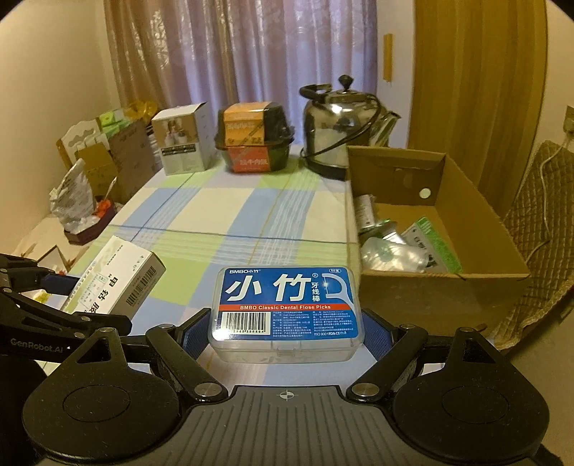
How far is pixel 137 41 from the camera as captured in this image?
1246 millimetres

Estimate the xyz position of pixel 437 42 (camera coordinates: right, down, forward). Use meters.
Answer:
(0.425, -0.581, 0.497)

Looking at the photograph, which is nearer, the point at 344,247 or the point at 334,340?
the point at 334,340

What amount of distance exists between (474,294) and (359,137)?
434 mm

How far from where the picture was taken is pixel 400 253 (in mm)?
301

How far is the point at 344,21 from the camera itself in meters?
1.061

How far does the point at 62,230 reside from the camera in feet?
3.589

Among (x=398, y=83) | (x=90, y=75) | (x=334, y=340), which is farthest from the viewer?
(x=90, y=75)

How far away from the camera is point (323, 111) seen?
0.561 metres

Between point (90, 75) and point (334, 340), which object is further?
point (90, 75)

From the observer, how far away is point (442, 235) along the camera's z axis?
1.507 ft

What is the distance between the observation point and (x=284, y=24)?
115.4 centimetres

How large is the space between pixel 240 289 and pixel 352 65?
5.203ft

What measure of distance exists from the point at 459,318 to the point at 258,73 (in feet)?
5.364

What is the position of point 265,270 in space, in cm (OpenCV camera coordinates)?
(-1.1, 1.1, 13.8)

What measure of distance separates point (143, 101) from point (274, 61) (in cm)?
99.5

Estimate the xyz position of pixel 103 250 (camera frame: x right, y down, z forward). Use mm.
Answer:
(-170, 2, 209)

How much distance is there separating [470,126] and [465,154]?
0.100 metres

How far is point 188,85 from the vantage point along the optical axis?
4.706 feet

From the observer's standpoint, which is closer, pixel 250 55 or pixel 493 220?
pixel 493 220

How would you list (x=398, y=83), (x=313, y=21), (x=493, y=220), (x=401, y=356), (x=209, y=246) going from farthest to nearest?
(x=313, y=21), (x=398, y=83), (x=209, y=246), (x=493, y=220), (x=401, y=356)

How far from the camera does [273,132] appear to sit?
59.6cm

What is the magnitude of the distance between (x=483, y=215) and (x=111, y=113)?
68.59 inches
